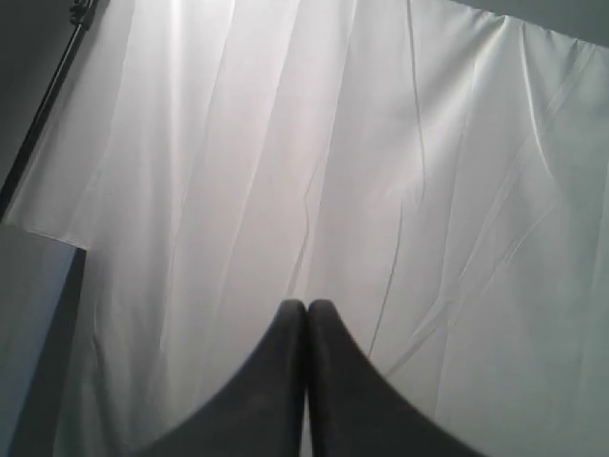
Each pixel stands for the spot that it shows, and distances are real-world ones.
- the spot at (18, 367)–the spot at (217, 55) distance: 63 cm
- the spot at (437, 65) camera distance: 79 cm
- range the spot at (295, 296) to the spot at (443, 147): 34 cm
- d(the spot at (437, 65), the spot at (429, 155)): 16 cm
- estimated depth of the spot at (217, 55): 79 cm
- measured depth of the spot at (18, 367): 81 cm
